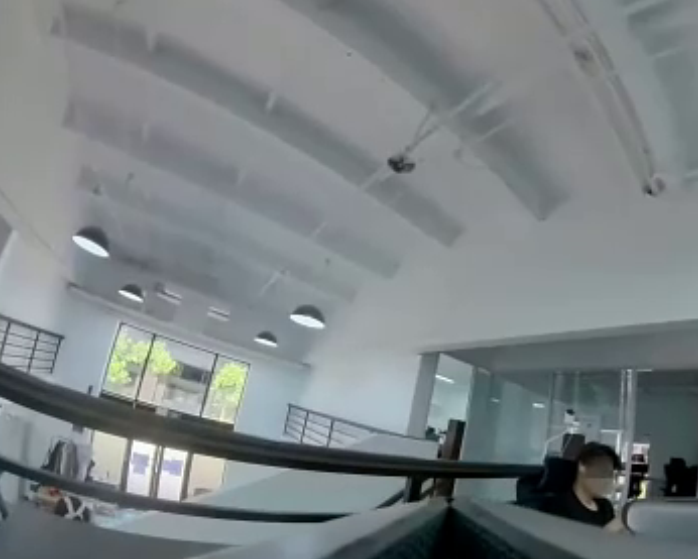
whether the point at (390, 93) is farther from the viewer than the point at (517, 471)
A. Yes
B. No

A

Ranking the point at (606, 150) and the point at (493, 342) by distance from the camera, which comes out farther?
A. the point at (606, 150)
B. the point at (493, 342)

B

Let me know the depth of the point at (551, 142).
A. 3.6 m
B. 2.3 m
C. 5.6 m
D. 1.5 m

B

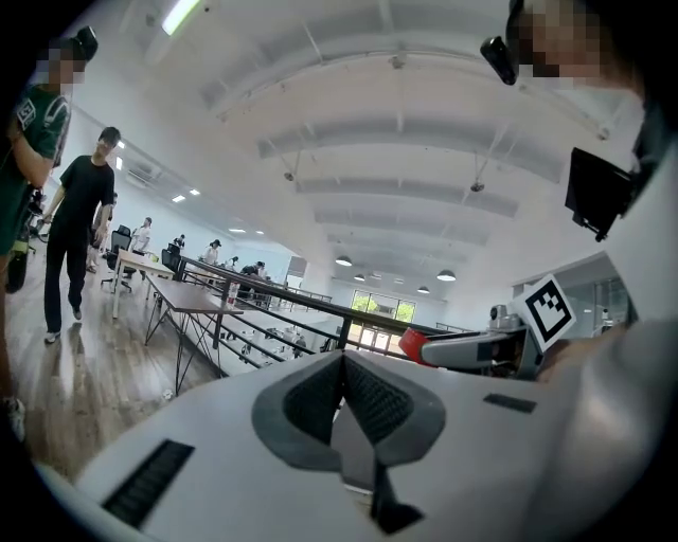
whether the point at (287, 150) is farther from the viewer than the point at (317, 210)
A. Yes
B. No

B

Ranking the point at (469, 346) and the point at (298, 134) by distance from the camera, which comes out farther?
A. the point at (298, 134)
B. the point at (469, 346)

A

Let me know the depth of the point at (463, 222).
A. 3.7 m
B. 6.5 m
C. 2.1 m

A

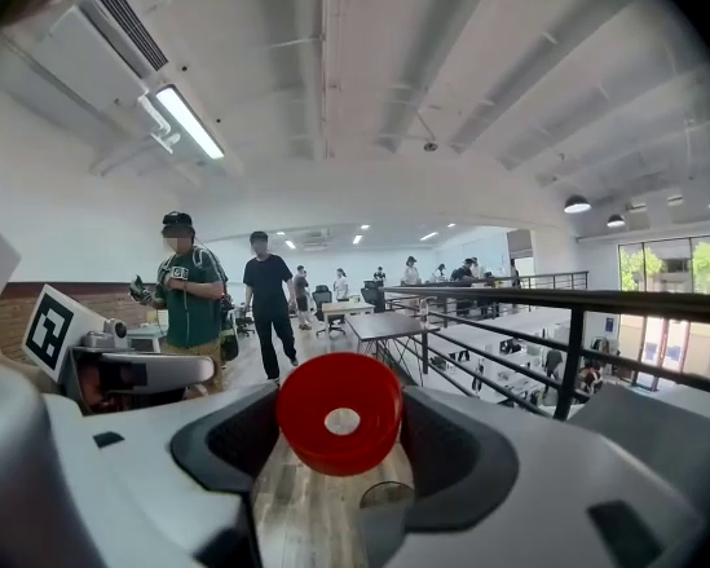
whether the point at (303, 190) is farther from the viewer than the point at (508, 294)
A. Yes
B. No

A

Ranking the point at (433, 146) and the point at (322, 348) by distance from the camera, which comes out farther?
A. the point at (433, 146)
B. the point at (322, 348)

B

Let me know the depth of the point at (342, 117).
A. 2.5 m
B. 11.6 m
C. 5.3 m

A

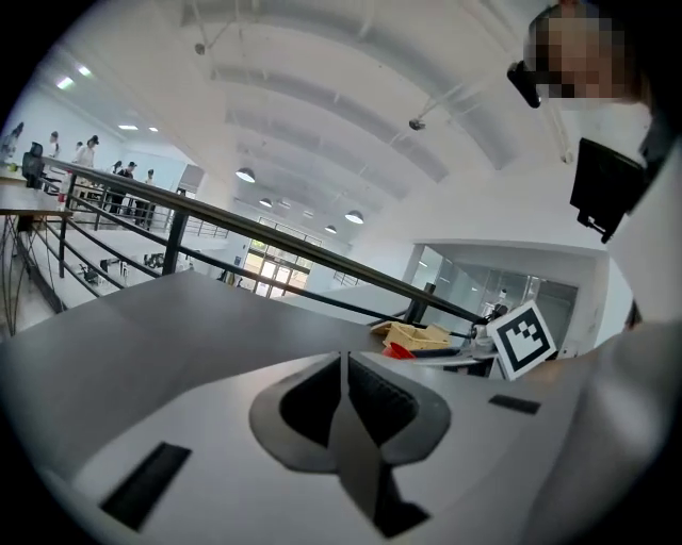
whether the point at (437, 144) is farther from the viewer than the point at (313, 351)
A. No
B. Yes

B

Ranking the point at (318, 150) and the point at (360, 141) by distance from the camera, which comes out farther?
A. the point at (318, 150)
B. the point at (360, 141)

A

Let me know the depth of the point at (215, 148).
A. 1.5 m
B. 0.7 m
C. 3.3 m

C

